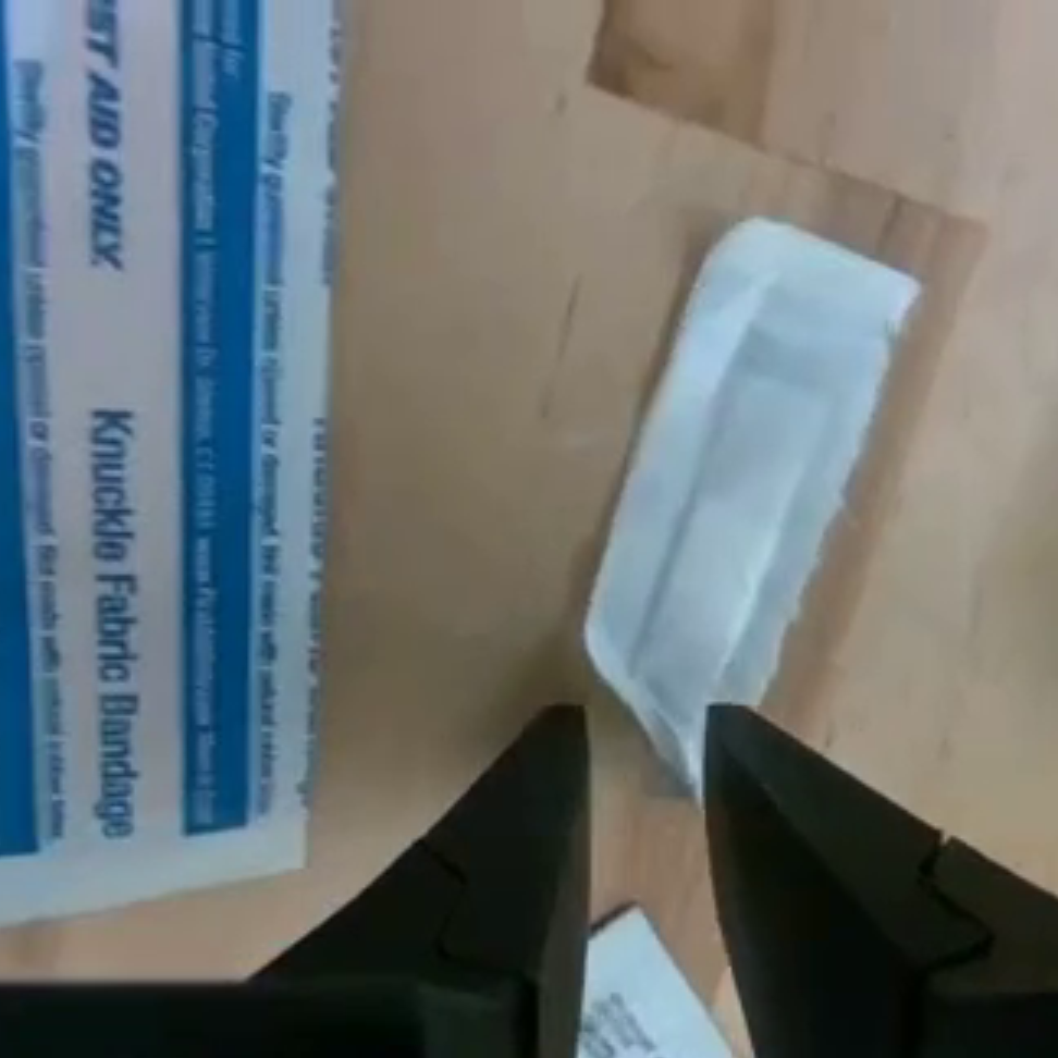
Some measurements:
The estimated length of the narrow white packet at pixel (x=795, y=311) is 5.1 cm.
